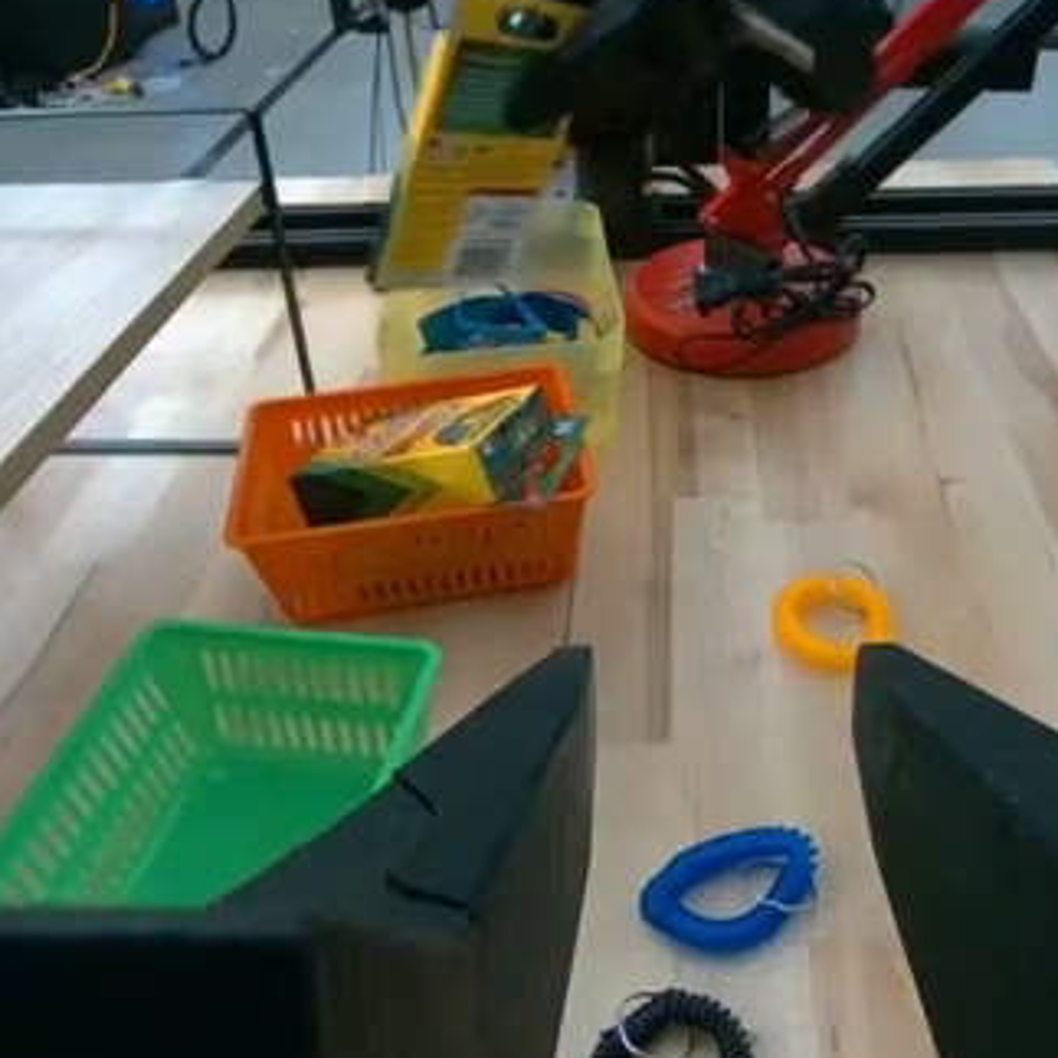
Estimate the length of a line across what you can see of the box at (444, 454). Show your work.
Real size ≈ 10.7 cm
Opposite edges: (294, 476), (544, 440)
Size in pixels = sqrt((544 - 294)^2 + (476 - 440)^2) = 253 px
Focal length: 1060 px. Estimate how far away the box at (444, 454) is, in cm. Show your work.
Distance = focal length * real size / size in pixels = 1060 * 10.7 / 253 = 44.8 cm
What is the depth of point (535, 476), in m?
0.453
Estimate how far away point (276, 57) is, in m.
4.523
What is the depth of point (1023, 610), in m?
0.458
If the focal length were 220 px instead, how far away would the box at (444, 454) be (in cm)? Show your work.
Distance = focal length * real size / size in pixels = 220 * 10.7 / 253 = 9.3 cm
